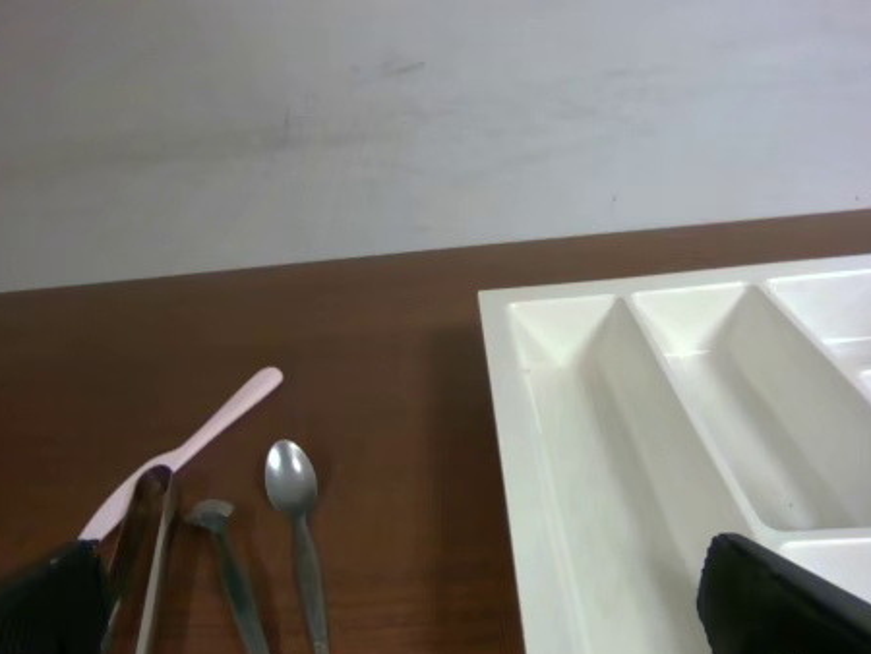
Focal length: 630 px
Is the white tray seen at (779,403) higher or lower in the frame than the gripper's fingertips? higher
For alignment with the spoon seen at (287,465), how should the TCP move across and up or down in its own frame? 6.4cm to the left; 12.8cm down
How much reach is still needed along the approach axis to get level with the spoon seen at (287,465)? 20.0cm
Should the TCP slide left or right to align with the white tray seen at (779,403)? right
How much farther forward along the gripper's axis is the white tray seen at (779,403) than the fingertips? 23.9cm
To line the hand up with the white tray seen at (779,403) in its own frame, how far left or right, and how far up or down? 21.3cm to the right; 11.3cm down
